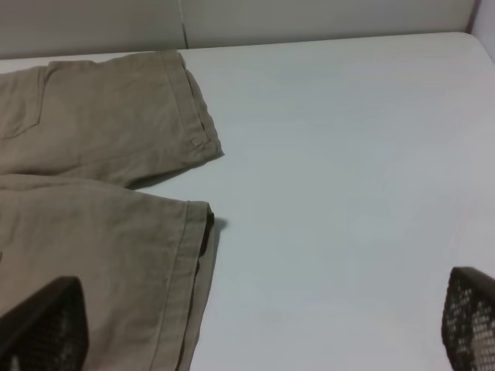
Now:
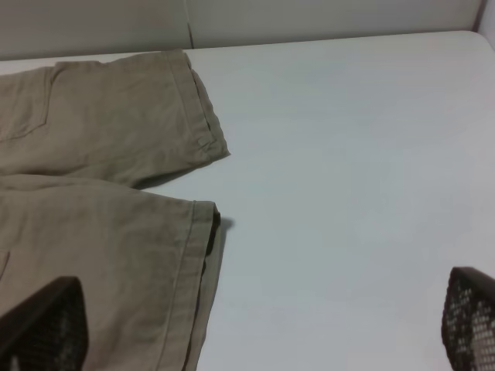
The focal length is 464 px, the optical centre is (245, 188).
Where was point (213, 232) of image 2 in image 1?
[207, 232]
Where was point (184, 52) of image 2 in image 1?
[178, 52]
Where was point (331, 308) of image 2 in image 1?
[324, 308]
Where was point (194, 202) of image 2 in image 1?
[188, 202]
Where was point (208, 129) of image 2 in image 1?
[202, 129]
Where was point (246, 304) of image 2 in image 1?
[239, 304]
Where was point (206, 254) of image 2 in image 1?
[200, 254]
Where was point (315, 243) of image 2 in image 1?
[308, 243]
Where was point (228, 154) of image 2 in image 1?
[222, 154]
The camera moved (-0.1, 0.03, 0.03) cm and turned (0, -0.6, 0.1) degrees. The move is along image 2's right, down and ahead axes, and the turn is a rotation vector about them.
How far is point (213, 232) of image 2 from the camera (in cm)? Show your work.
Same point in image 1: (207, 232)
Lens distortion: small
With the camera's turn undone = (207, 232) rotated by (0, 0.6, -0.1) degrees = (212, 232)
Shift in x = 212 - 213 = -1 px, too small to triangulate
Depth by eye ≈ 41.7 cm
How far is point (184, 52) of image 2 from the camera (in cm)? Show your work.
Same point in image 1: (178, 52)
Lens distortion: small
With the camera's turn undone = (178, 52) rotated by (0, 0.6, -0.1) degrees = (183, 52)
Shift in x = 183 - 184 = -1 px, too small to triangulate
Depth by eye ≈ 64.3 cm
